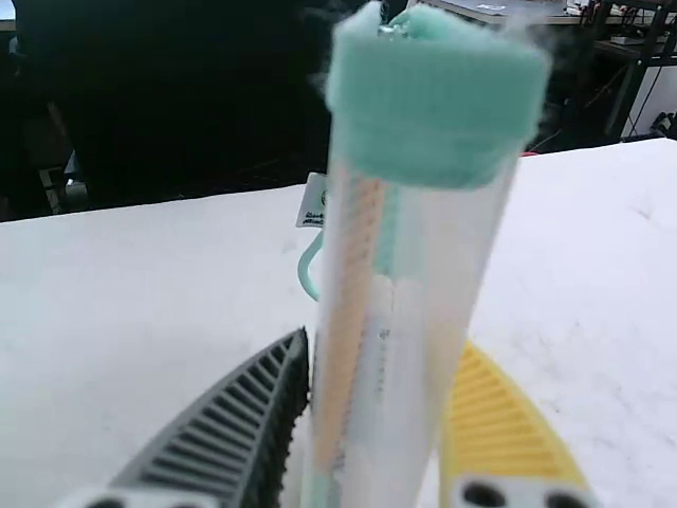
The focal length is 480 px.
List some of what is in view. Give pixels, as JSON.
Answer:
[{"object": "clear pouch", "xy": [423, 274]}, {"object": "orange pencil", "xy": [343, 349]}]

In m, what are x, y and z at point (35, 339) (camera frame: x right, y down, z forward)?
(-0.195, 0.055, 0.306)

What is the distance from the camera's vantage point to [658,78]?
78.88 inches

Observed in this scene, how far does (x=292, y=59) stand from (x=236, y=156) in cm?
16.8

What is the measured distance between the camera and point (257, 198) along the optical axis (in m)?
0.464

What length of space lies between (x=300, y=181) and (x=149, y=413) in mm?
565

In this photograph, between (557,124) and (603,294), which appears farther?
(557,124)

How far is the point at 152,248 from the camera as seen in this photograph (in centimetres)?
39.1

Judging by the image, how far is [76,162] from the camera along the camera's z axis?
69.3 cm

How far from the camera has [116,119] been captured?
60.7 centimetres

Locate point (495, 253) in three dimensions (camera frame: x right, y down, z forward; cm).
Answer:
(13.4, 0.0, 41.2)

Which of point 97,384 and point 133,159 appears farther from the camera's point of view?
point 133,159

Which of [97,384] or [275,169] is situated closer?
[97,384]

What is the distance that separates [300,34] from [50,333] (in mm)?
451

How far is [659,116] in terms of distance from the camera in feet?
7.078

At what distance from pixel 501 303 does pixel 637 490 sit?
0.146m

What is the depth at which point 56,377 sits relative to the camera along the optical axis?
28.3 cm

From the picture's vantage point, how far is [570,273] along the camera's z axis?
0.393 metres
